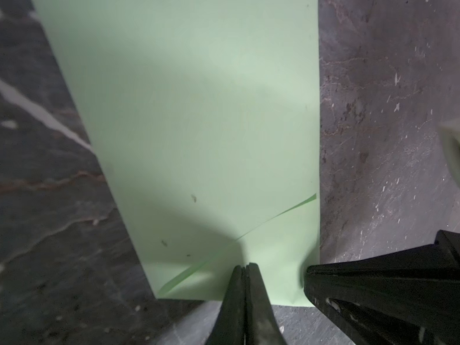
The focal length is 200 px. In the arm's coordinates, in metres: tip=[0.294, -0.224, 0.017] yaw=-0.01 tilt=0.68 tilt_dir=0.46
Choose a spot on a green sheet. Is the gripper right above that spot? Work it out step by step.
Green sheet: at (192, 78)
Spot straight below the gripper: (238, 274)
Error right in the image ≈ -0.021 m
Error up in the image ≈ 0.083 m
Image right, in the arm's axes = (cos(yaw), sin(yaw)) = (cos(-0.01), sin(-0.01)) = (1.000, -0.010)
Image up, in the arm's axes = (-sin(yaw), cos(yaw)) = (0.010, 1.000)
Move = error right · image right + error up · image up = -0.021 · (1.000, -0.010) + 0.083 · (0.010, 1.000) = (-0.020, 0.083) m
Target = tip + move = (0.294, -0.224) + (-0.020, 0.083) = (0.274, -0.141) m
Distance to move = √((-0.020)² + 0.083²) = 0.085 m
Lined up (within 0.02 m)? 0.085 ≥ 0.02, so no
